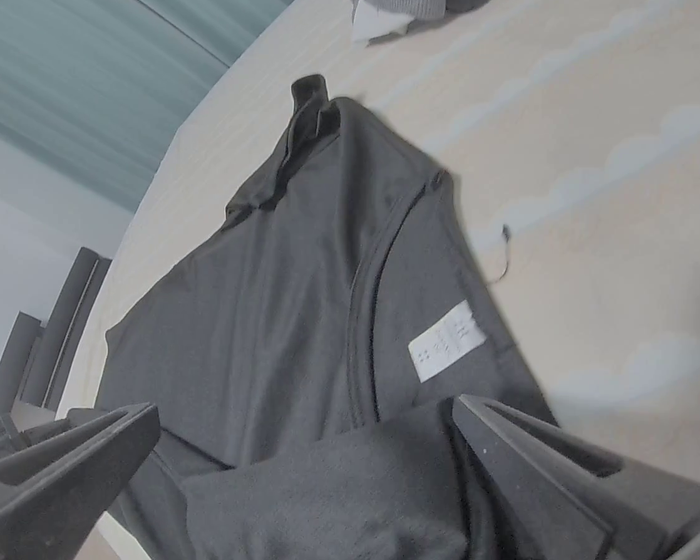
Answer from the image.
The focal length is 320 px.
Q: Which of the spot at pixel [156, 106] or the spot at pixel [494, 223] is the shorter distance from the camera? Format: JSON
A: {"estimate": "spot at pixel [494, 223]"}
Q: Between the spot at pixel [52, 321] and the spot at pixel [20, 393], what's closest to the camera? Format: JSON
A: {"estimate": "spot at pixel [20, 393]"}
Q: Which has the lower depth value, the spot at pixel [558, 258] or the spot at pixel [347, 297]? Format: JSON
A: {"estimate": "spot at pixel [558, 258]"}
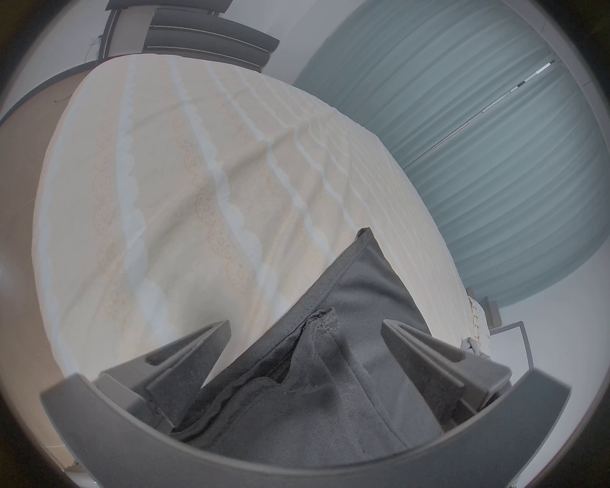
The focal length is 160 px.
Q: Which of the spot at pixel [304, 284] or the spot at pixel [261, 357] is the shorter distance from the camera? Format: JSON
A: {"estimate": "spot at pixel [261, 357]"}
Q: Between the spot at pixel [266, 226] and the spot at pixel [305, 117], what's closest to the camera? Format: JSON
A: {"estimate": "spot at pixel [266, 226]"}
Q: Which has the lower depth value, the spot at pixel [454, 259] or the spot at pixel [216, 254]? Format: JSON
A: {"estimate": "spot at pixel [216, 254]"}
